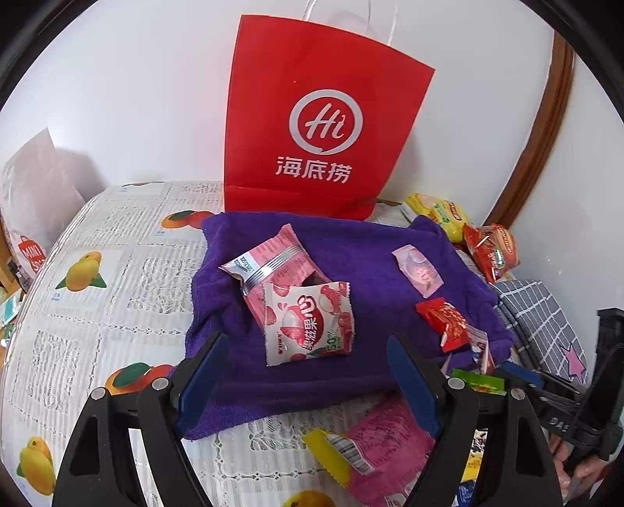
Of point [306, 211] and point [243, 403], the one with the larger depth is point [306, 211].
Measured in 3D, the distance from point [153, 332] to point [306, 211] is 25 centimetres.
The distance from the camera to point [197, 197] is 35 centimetres.
